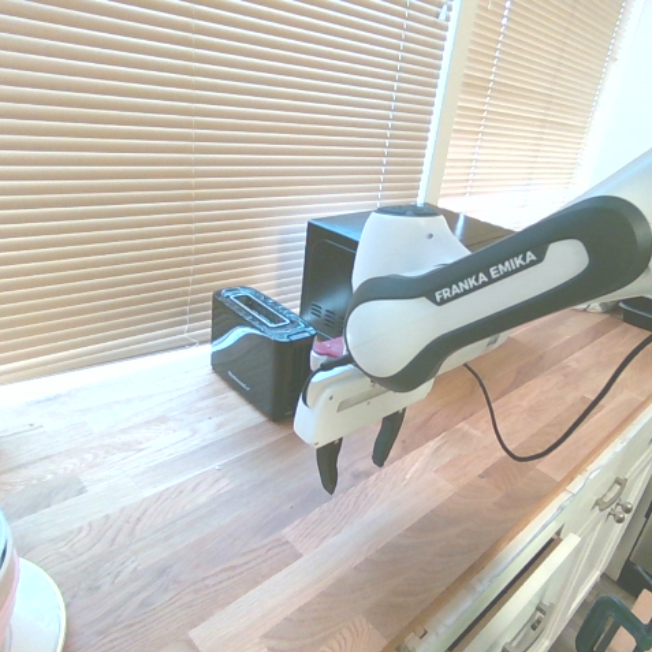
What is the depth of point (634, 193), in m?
0.348
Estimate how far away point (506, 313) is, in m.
0.384
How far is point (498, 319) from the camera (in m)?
0.388
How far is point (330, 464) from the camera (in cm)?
63.2
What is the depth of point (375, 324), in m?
0.438
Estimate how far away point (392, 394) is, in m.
0.647
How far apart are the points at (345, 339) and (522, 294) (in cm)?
26.3
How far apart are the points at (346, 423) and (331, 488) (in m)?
0.102
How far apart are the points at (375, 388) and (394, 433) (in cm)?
10.8
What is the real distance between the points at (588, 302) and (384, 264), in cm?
21.8
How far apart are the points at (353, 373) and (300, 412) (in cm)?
6.9
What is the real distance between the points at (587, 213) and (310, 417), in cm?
34.5
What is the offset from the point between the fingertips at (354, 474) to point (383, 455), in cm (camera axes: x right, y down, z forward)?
3.6, -2.1, 1.6
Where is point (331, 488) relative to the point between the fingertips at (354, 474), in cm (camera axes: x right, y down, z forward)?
-2.5, 0.4, -4.4
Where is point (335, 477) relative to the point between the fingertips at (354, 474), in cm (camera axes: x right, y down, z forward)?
-1.9, -1.0, -4.9
